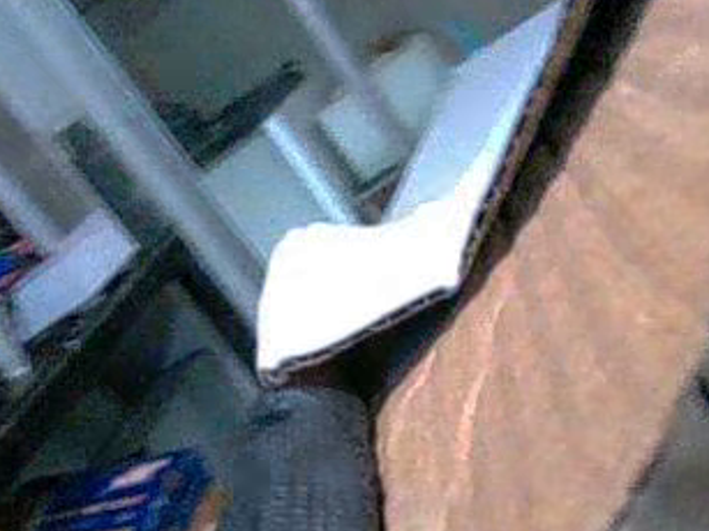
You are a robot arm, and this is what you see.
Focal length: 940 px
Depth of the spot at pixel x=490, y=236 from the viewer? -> 7.7 cm
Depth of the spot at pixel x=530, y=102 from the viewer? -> 7.1 cm
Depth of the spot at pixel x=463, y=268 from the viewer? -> 7.7 cm
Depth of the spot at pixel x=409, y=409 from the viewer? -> 7.7 cm
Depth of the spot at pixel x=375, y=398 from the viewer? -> 8.9 cm
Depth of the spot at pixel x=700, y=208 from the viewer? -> 6.6 cm
